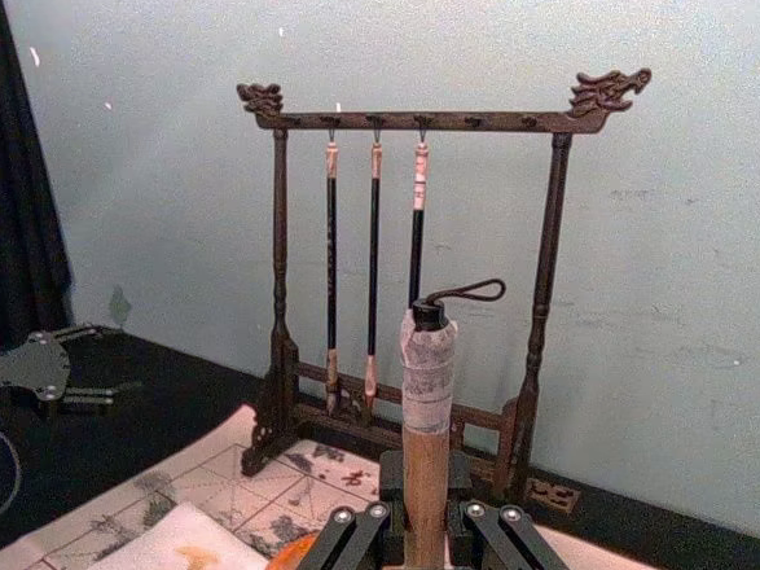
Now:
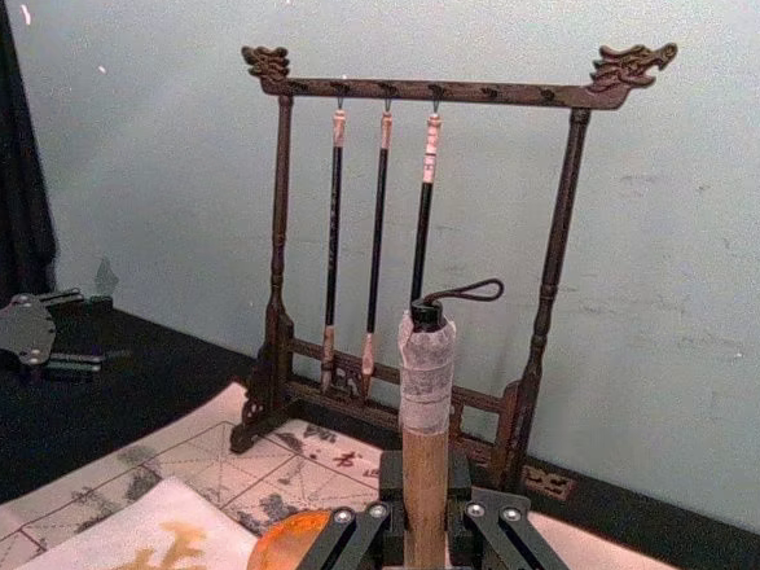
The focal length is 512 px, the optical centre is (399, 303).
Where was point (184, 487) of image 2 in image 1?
[197, 512]
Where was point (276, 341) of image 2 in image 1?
[282, 365]
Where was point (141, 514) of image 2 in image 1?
[157, 541]
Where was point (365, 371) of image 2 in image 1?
[368, 392]
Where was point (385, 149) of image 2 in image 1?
[376, 178]
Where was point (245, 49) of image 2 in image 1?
[240, 87]
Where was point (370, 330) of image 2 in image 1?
[371, 353]
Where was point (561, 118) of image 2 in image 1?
[543, 143]
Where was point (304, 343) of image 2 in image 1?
[309, 367]
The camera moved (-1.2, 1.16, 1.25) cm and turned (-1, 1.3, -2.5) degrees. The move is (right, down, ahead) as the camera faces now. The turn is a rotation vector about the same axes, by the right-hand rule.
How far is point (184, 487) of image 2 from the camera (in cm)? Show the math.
In image 1: (197, 512)
Lens distortion: small
Corrected for the turn = (197, 512) rotated by (1, -1.3, 2.5) degrees = (176, 494)
Disparity in x = 176 - 184 = -8 px, too small to triangulate
Depth: about 42.8 cm
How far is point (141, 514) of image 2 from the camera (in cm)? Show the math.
In image 1: (157, 541)
Lens distortion: small
Corrected for the turn = (157, 541) rotated by (1, -1.3, 2.5) degrees = (135, 522)
Disparity in y = 522 - 514 = 8 px, too small to triangulate
Depth: about 39.8 cm
